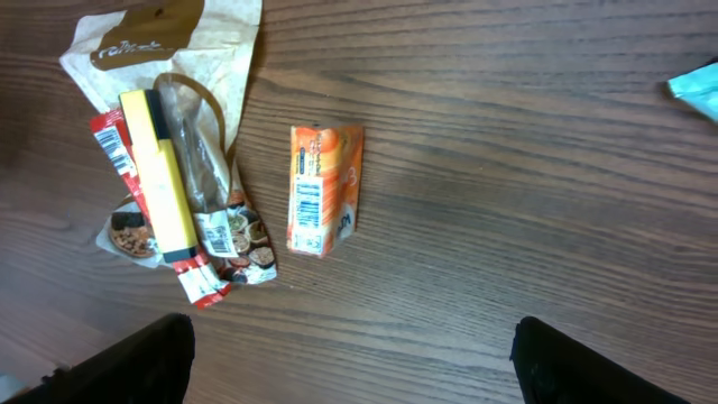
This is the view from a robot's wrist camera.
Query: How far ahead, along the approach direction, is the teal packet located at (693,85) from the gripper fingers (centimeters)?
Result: 9.5 centimeters
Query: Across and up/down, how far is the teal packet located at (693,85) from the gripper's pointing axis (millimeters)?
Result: right by 149 millimeters, up by 51 millimeters
